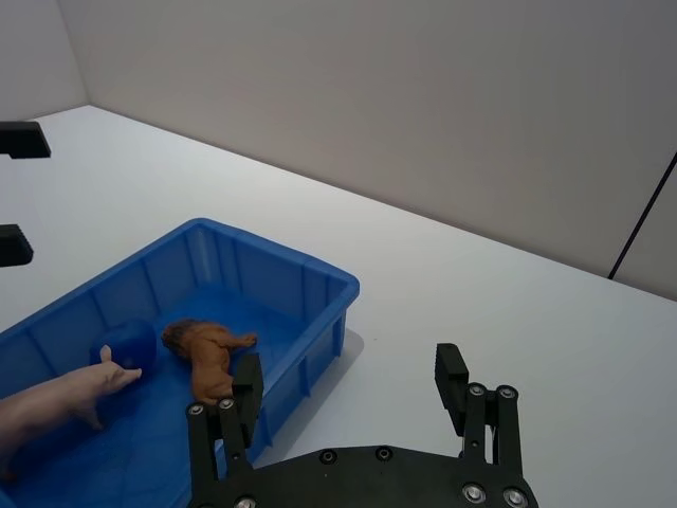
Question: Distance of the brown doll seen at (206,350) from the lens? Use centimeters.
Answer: approx. 31 cm

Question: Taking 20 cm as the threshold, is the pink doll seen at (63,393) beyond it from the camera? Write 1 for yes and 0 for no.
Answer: 1

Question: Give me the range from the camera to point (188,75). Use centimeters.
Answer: approx. 66 cm

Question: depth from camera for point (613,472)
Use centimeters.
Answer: approx. 28 cm

